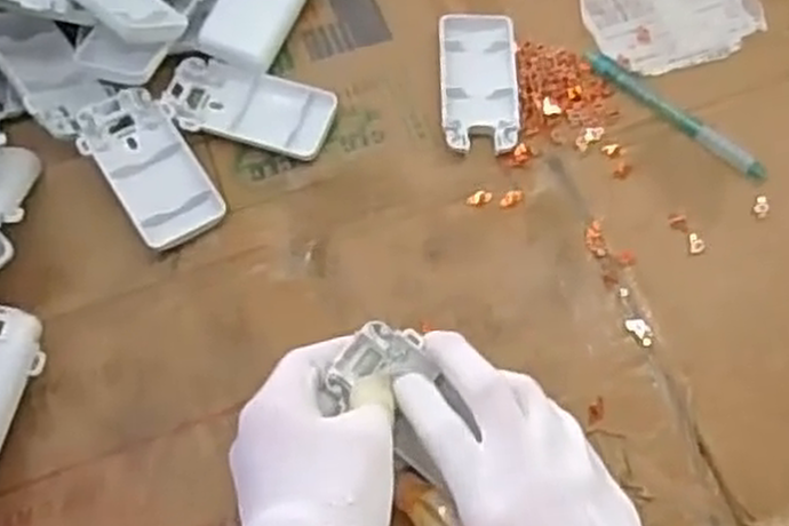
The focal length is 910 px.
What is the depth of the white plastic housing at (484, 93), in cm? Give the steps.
Edges: (491, 14), (496, 155)
Real size across the view ≈ 8.5 cm
Size in the image = √((496 − 491)² + (155 − 14)²) = 141 px
Depth = focal length × real size / size in the image = 910 × 8.5 / 141 = 54.9 cm
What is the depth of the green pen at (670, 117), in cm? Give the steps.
Edges: (587, 55), (766, 177)
Real size across the view ≈ 13.3 cm
Size in the image = √((766 − 587)² + (177 − 55)²) = 217 px
Depth = focal length × real size / size in the image = 910 × 13.3 / 217 = 55.8 cm
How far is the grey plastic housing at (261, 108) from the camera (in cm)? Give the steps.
Edges: (167, 87), (331, 131)
Real size across the view ≈ 9.9 cm
Size in the image = √((331 − 167)² + (131 − 87)²) = 170 px
Depth = focal length × real size / size in the image = 910 × 9.9 / 170 = 53.0 cm
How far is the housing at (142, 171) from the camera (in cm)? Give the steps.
Edges: (101, 101), (196, 238)
Real size across the view ≈ 9.3 cm
Size in the image = √((196 − 101)² + (238 − 101)²) = 167 px
Depth = focal length × real size / size in the image = 910 × 9.3 / 167 = 50.7 cm
